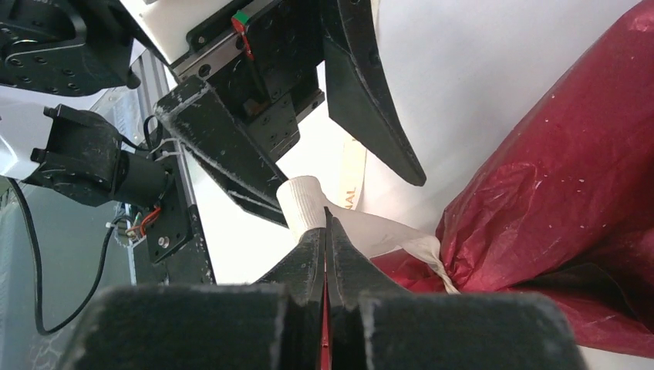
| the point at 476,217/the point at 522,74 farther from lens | The point at 522,74 |
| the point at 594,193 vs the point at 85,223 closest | The point at 594,193 |
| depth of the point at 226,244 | 36.7 centimeters |
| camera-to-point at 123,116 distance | 56.8 centimeters |
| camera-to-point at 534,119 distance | 18.1 centimeters |
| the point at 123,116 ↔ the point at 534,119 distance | 61.2 centimeters |
